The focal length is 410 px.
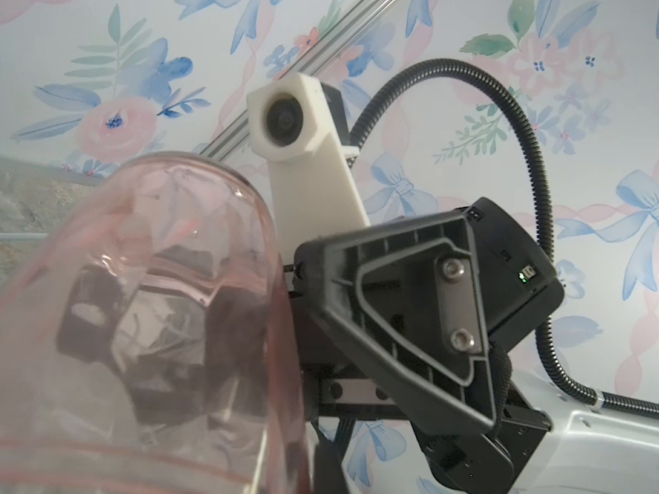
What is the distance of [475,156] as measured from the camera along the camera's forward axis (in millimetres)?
740

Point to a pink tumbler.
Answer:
[129, 361]

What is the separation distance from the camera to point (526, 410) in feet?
0.877

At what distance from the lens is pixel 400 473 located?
78.1 centimetres

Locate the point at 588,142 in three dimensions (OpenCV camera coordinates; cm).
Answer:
(42.6, -16.4, 70.5)

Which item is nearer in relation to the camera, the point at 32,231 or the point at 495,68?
the point at 32,231

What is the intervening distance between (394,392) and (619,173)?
756 mm

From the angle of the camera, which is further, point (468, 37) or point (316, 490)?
point (468, 37)

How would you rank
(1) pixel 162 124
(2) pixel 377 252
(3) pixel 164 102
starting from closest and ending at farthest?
(2) pixel 377 252
(3) pixel 164 102
(1) pixel 162 124

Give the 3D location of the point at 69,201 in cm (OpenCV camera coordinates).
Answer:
(-34.1, -5.6, 50.4)

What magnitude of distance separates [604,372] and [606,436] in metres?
0.518

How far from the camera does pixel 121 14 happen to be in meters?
0.431

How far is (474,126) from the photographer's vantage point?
2.425 ft

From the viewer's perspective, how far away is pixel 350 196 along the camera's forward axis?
0.180 meters

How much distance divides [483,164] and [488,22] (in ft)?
0.778

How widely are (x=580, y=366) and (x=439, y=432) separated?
2.365 ft

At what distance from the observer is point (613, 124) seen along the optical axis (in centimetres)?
69.7

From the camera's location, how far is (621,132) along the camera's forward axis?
0.694 metres
